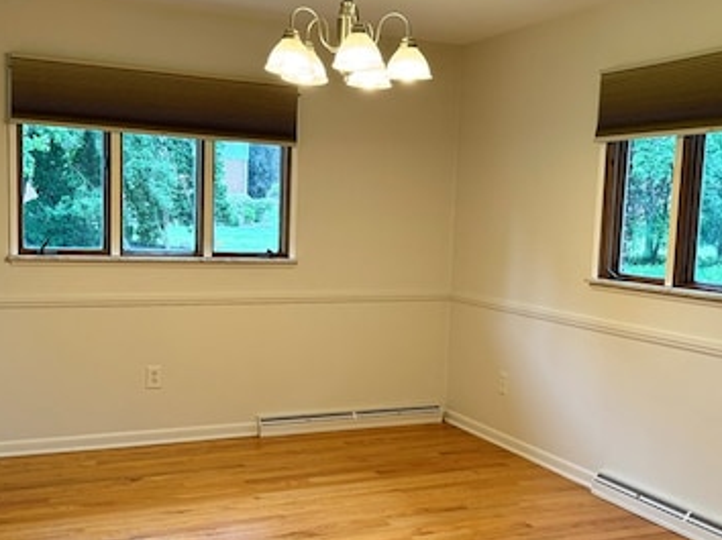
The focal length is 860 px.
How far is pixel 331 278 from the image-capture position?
4986mm

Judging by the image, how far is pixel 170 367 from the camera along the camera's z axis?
4661 mm

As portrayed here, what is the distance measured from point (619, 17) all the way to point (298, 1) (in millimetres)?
1507

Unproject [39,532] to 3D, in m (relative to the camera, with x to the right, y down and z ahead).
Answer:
(-1.27, 1.04, 3.39)

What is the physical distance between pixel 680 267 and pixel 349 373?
2091mm

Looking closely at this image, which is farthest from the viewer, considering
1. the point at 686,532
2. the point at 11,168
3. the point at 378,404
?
the point at 378,404

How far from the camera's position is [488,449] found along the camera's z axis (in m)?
4.76

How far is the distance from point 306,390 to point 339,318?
46 centimetres

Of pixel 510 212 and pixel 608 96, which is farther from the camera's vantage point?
pixel 510 212

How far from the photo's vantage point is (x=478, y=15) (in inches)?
171

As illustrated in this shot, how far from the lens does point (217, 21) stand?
4582 mm

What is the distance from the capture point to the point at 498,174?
4848 mm

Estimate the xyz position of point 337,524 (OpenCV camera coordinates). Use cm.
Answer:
(-10, 106, 355)

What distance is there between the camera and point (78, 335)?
445 centimetres

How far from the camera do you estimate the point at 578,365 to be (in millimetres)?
4242

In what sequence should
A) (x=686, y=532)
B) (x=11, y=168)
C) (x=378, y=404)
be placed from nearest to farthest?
(x=686, y=532), (x=11, y=168), (x=378, y=404)

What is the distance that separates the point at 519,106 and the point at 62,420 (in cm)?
293

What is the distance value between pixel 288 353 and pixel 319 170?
106cm

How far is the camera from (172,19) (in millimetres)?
4488

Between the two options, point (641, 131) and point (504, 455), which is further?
point (504, 455)

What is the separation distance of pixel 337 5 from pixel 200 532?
8.37 ft

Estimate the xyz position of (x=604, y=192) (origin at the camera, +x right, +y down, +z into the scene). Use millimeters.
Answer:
(1157, -366, 4068)
